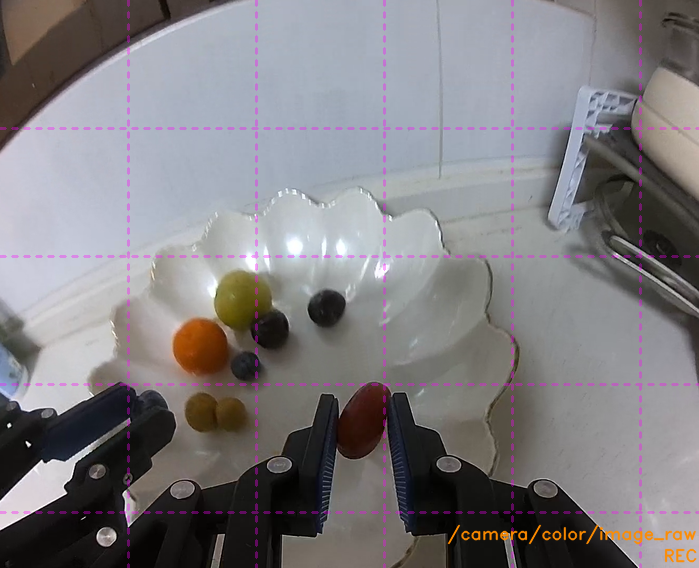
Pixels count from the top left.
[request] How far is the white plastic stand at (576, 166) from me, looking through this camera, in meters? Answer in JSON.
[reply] {"result_m": 0.231}
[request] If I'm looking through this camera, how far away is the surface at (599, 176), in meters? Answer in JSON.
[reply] {"result_m": 0.256}
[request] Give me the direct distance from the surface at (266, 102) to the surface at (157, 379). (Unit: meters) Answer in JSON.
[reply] {"result_m": 0.238}
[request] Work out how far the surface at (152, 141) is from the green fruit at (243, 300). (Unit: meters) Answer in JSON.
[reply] {"result_m": 0.161}
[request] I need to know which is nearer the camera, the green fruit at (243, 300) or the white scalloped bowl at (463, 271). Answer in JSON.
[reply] {"result": "white scalloped bowl"}
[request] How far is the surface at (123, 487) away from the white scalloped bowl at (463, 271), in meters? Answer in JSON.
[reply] {"result_m": 0.217}
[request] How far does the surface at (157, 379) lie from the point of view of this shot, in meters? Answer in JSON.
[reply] {"result_m": 0.222}
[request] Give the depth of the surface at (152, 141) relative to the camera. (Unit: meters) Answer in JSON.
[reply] {"result_m": 0.218}
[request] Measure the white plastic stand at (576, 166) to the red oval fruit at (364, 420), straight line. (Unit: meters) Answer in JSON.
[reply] {"result_m": 0.287}
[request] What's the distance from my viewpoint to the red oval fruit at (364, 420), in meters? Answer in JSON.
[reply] {"result_m": 0.109}
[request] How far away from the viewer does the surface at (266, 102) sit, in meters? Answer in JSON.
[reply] {"result_m": 0.225}
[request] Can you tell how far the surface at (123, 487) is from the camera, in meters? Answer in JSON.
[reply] {"result_m": 0.078}
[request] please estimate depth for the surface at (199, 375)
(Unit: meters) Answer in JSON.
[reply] {"result_m": 0.230}
